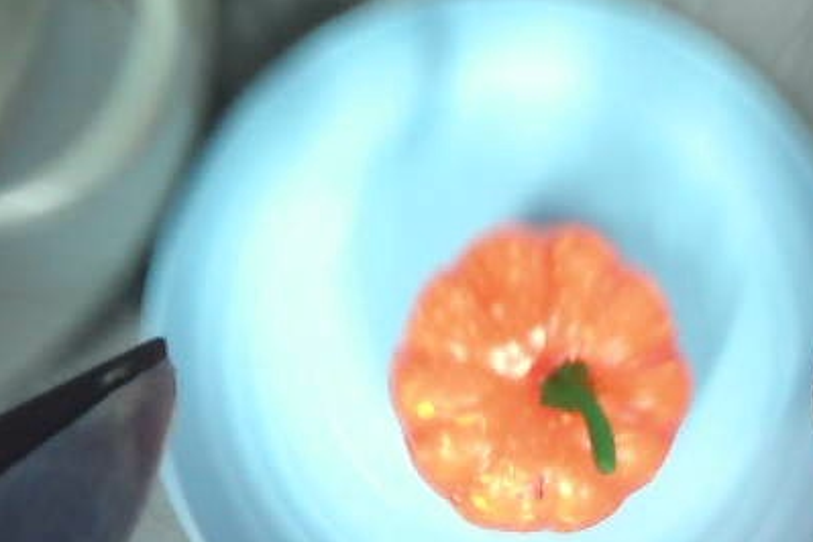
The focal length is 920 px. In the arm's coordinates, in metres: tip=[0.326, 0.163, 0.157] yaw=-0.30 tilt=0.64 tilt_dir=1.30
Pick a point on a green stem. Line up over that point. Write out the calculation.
Green stem: at (567, 392)
Where the gripper would land: (502, 392)
Gap right in the image: about 0.016 m
Gap up in the image: about 0.001 m
Image right, in the arm's axes = (cos(yaw), sin(yaw)) = (cos(-0.30), sin(-0.30)) = (0.955, -0.296)
Image up, in the arm's axes = (-sin(yaw), cos(yaw)) = (0.296, 0.955)
Move = gap right * image right + gap up * image up = 0.016 * (0.955, -0.296) + 0.001 * (0.296, 0.955) = (0.016, -0.004) m
New position = tip + move = (0.326, 0.163) + (0.016, -0.004) = (0.342, 0.159) m
Distance to move = sqrt(0.016^2 + (-0.004)^2) = 0.016 m
Lined up before the move (within 0.02 m)? 0.016 < 0.02, so yes
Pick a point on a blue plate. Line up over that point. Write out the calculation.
Blue plate: at (453, 109)
Where the gripper would land: (502, 392)
Gap right in the image: about -0.016 m
Gap up in the image: about 0.090 m
Image right, in the arm's axes = (cos(yaw), sin(yaw)) = (cos(-0.30), sin(-0.30)) = (0.955, -0.296)
Image up, in the arm's axes = (-sin(yaw), cos(yaw)) = (0.296, 0.955)
Move = gap right * image right + gap up * image up = -0.016 * (0.955, -0.296) + 0.090 * (0.296, 0.955) = (0.011, 0.091) m
New position = tip + move = (0.326, 0.163) + (0.011, 0.091) = (0.337, 0.254) m
Distance to move = sqrt(0.011^2 + 0.091^2) = 0.092 m
Lined up before the move (within 0.02 m)? 0.092 >= 0.02, so no
